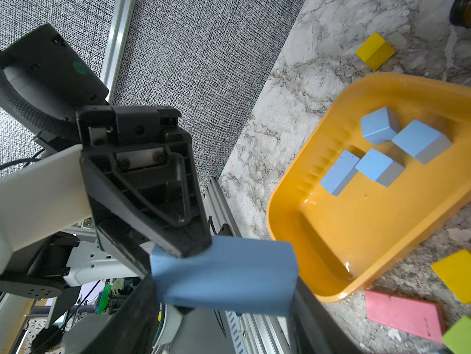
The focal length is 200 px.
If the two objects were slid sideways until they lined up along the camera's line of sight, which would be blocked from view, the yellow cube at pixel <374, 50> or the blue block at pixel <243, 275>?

The yellow cube

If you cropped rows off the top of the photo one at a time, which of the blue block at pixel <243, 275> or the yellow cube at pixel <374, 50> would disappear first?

The yellow cube

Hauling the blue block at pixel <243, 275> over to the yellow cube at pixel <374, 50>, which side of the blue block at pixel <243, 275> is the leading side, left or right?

Right

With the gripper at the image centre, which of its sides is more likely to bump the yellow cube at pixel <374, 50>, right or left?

Right

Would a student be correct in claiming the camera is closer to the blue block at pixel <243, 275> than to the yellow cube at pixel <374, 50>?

Yes

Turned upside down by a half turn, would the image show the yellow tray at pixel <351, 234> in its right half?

No

